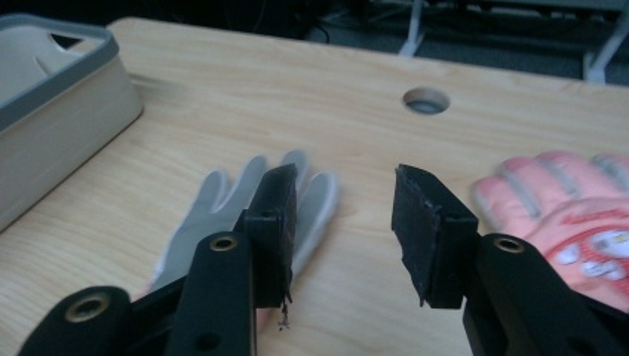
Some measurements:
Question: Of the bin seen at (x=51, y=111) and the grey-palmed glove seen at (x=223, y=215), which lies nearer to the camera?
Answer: The grey-palmed glove.

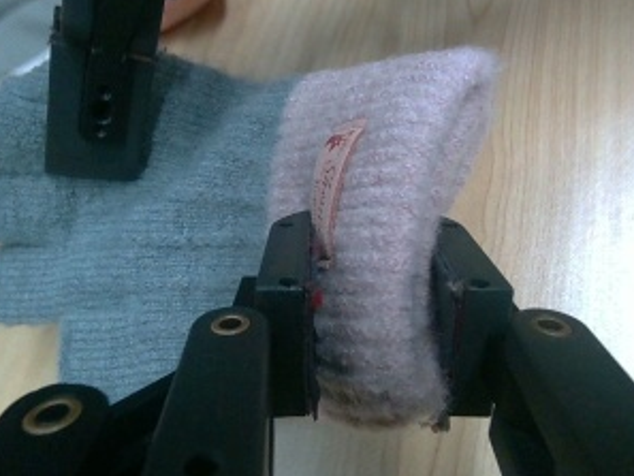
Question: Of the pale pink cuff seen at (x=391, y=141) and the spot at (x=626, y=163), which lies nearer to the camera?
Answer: The pale pink cuff seen at (x=391, y=141).

